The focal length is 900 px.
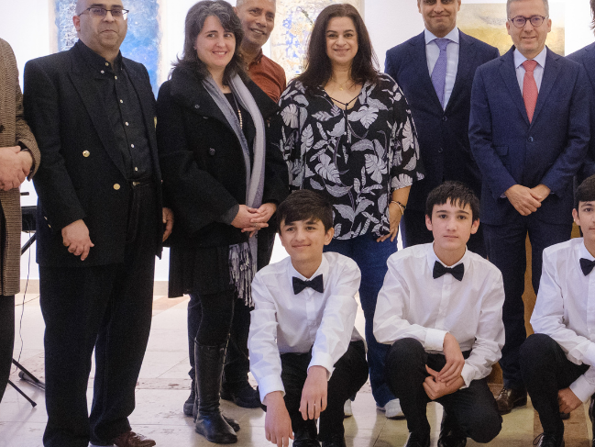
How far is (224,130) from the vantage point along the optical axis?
370 centimetres

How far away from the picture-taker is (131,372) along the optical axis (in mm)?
3687

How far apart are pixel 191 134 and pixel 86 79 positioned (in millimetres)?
469

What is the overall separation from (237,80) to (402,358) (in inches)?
53.4

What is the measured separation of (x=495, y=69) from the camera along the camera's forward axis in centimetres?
387

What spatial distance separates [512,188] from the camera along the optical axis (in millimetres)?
3760

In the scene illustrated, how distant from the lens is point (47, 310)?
3.48 metres

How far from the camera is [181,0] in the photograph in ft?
23.3

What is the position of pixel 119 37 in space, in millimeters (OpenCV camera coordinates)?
(-672, -711, 3510)

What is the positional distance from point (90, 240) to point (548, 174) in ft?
6.20

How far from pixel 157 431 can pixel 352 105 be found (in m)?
1.63

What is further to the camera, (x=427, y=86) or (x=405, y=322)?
(x=427, y=86)

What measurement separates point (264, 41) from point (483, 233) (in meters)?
1.41

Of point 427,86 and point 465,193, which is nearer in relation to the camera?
point 465,193

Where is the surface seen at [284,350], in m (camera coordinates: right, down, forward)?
(-0.05, 0.49, 3.56)

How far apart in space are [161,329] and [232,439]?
8.38 ft

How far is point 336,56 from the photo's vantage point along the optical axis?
3807mm

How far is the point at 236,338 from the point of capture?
4375mm

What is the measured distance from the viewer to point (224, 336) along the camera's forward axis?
3.82m

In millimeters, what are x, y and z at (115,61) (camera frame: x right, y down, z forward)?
(-693, -620, 3532)
